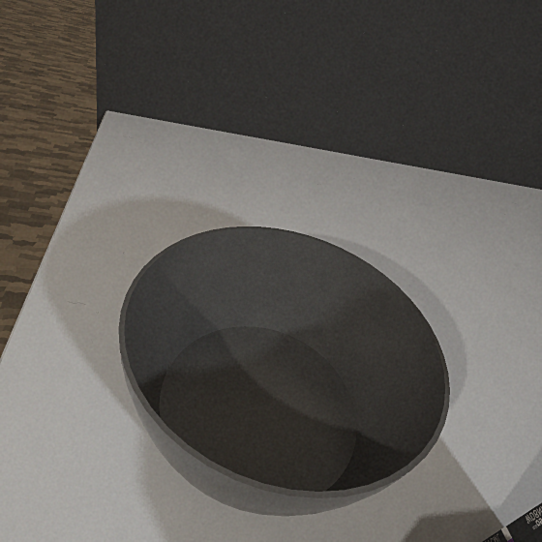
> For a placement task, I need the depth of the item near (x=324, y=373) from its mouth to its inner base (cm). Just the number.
7.1
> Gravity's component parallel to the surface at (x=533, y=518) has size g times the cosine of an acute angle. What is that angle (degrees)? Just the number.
0
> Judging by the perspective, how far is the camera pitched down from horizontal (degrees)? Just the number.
40
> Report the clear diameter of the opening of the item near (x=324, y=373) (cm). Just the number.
16.4
